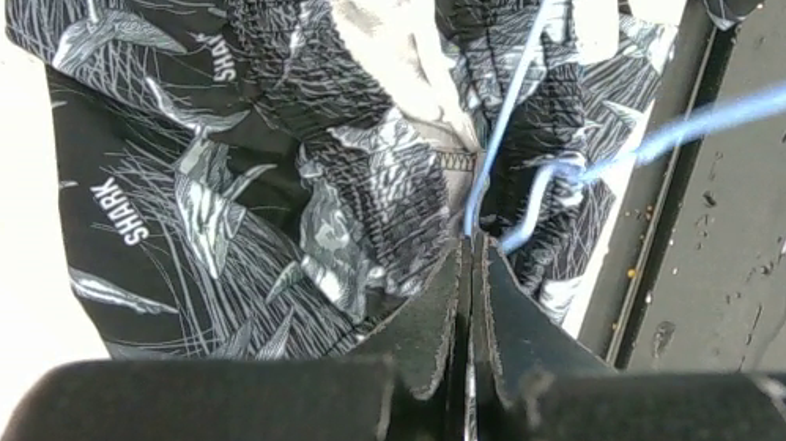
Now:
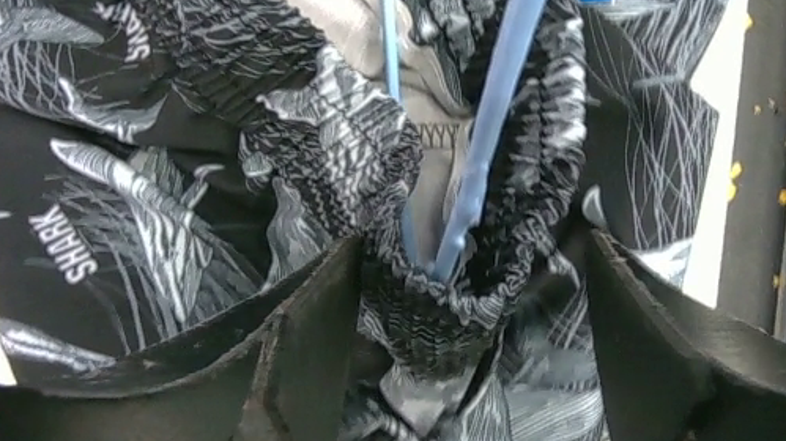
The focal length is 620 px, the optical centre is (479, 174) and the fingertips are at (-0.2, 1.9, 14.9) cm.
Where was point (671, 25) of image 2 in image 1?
[598, 138]
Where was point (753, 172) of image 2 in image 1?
[616, 253]
